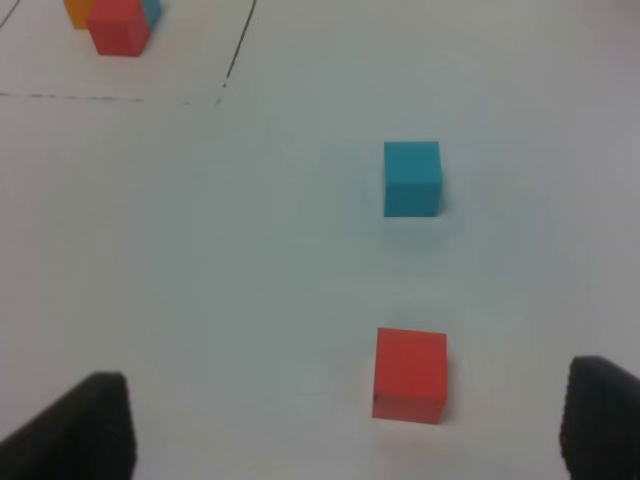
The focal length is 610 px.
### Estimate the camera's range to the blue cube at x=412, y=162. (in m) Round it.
about 0.43 metres

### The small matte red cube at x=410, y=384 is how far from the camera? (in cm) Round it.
about 33 centimetres

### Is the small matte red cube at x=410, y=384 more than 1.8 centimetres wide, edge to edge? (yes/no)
yes

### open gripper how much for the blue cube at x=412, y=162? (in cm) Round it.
about 4 centimetres

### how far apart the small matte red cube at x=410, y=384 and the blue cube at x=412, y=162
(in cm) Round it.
about 17 centimetres

